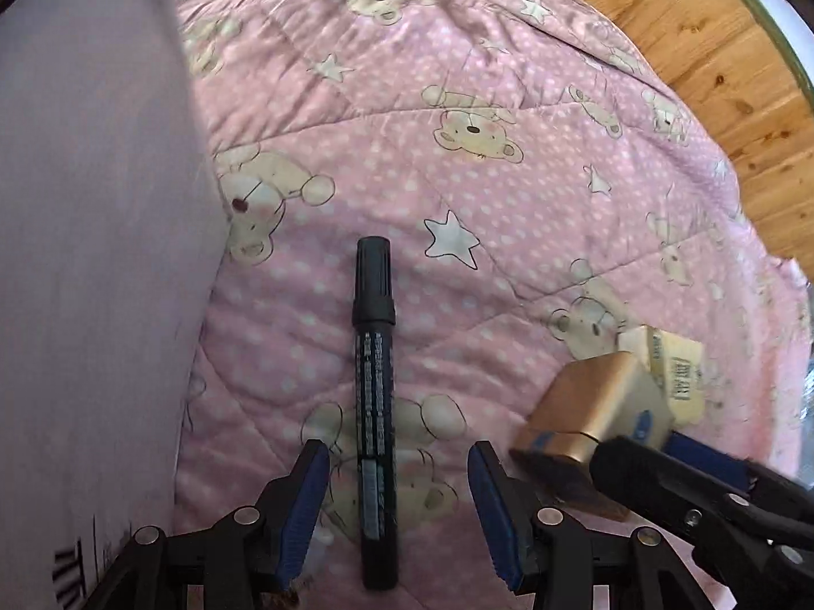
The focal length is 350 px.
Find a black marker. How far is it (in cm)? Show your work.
Pixel: (373, 306)
Edges: (356, 413), (391, 413)
Size in pixels = 391 - 356 = 35 px
Physical size ≈ 1.2 cm
Distance = focal length * physical size / size in pixels = 350 * 1.2 / 35 = 12.0 cm
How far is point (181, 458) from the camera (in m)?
0.107
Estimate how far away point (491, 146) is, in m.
0.160
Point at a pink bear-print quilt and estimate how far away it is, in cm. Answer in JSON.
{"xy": [478, 121], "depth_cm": 16.1}
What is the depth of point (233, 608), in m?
0.046
